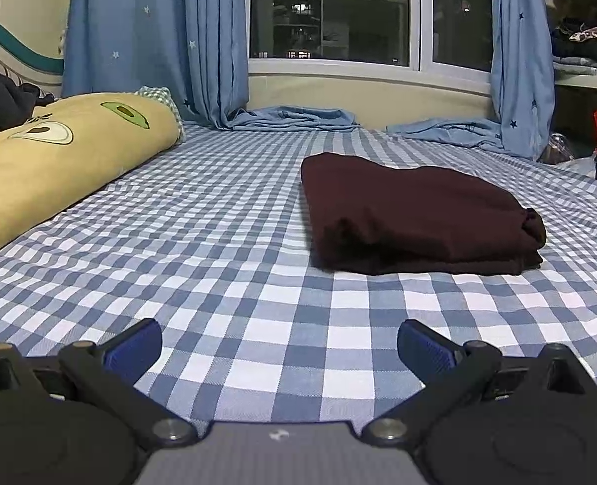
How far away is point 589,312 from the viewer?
28.9 centimetres

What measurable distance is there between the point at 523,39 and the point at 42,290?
1.737 meters

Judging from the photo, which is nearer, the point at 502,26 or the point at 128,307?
the point at 128,307

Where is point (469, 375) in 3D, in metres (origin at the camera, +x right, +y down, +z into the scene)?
(0.042, 0.032, 0.079)

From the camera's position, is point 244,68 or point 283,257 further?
point 244,68

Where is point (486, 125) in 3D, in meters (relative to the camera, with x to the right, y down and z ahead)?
(0.811, -0.493, 1.374)

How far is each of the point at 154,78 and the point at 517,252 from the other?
1604 millimetres

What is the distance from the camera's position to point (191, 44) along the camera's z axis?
1306 mm

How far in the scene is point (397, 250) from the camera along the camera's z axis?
14.29 inches

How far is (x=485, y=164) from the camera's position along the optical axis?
1.026 meters

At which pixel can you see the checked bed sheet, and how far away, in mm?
(197, 247), 410 mm

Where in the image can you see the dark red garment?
[417,218]

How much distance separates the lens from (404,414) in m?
0.065

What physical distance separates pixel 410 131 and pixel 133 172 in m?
1.161

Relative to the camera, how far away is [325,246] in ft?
1.193

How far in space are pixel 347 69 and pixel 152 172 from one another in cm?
112.2

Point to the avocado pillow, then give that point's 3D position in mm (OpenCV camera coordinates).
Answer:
(3, 182), at (-400, -79, 376)

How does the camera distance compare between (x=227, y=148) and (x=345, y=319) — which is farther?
(x=227, y=148)

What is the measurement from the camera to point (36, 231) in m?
0.411

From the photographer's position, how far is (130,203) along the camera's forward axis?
552mm
